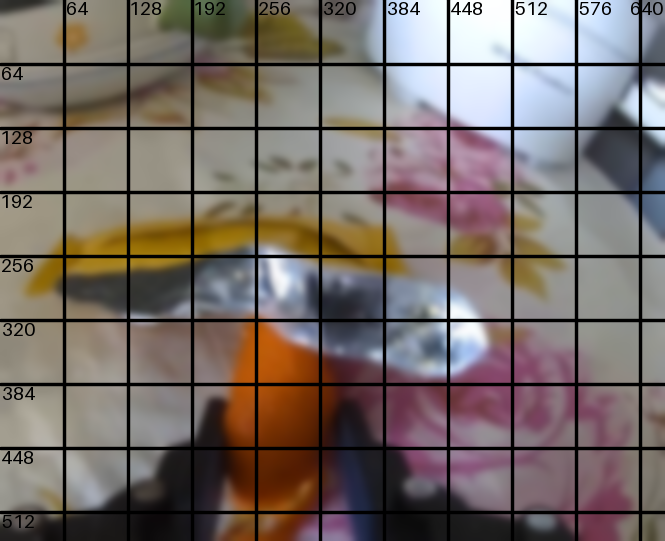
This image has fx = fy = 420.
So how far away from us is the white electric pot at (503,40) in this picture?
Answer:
roughly 214 mm
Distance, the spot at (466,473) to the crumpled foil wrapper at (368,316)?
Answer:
roughly 76 mm
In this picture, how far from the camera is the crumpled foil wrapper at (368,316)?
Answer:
roughly 92 mm
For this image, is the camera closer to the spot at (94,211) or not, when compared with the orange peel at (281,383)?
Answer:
no
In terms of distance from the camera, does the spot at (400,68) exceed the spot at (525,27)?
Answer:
yes
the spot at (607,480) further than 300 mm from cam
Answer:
no
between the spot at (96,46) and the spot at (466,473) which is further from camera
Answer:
the spot at (96,46)
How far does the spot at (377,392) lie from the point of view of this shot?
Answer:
roughly 135 mm
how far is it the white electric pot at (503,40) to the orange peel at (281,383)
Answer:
roughly 240 mm
